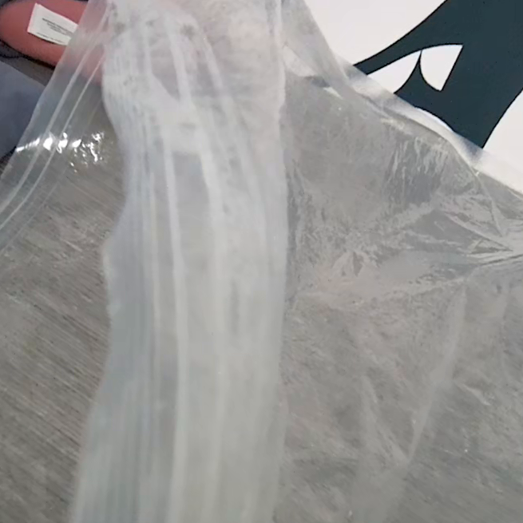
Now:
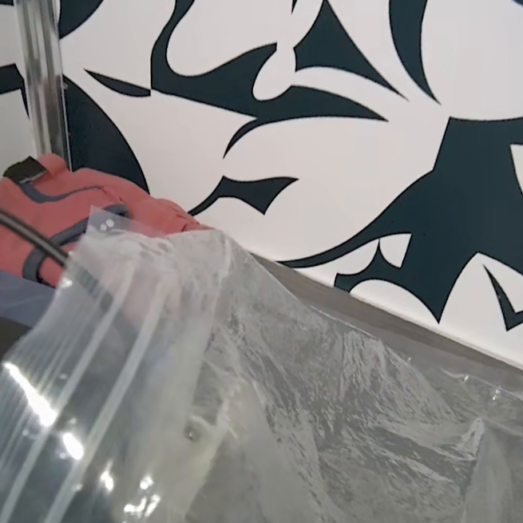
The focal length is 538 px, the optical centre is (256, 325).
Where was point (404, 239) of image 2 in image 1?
[452, 53]
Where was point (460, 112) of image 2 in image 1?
out of view
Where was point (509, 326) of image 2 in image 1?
out of view
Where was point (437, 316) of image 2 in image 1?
[476, 154]
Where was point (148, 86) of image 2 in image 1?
out of view
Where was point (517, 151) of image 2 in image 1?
out of view
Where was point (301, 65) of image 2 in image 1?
out of view
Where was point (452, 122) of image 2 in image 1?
out of view
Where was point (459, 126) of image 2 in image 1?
out of view
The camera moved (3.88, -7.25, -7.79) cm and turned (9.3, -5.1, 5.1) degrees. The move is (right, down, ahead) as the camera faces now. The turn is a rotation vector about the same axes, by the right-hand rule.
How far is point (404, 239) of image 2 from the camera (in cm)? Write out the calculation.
Match in image 1: (452, 53)
Lens distortion: small, but non-square pixels can throw off triangulation
Estimated depth ≈ 53.3 cm
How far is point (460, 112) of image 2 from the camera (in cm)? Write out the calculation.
Match in image 1: out of view, so can't triangulate
Estimated depth ≈ 45.7 cm
